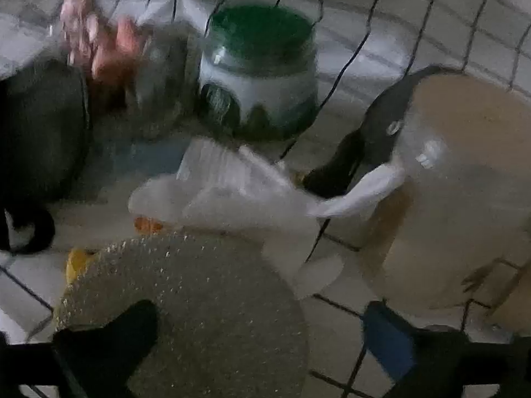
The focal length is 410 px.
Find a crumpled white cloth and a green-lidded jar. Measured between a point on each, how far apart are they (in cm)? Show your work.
Crumpled white cloth: pixel (248, 196), depth ≈ 18.9 cm
Green-lidded jar: pixel (259, 75), depth ≈ 22.6 cm
Offset in the image plane ≈ 7.1 cm
Depth offset = 22.6 - 18.9 = 3.7 cm
Straight-line distance = √(offset in the image plane² + depth offset²) = √(7.1² + 3.7²) = 8.0 cm
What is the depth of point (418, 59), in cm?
29.9
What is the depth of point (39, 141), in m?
0.212
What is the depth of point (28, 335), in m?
0.169
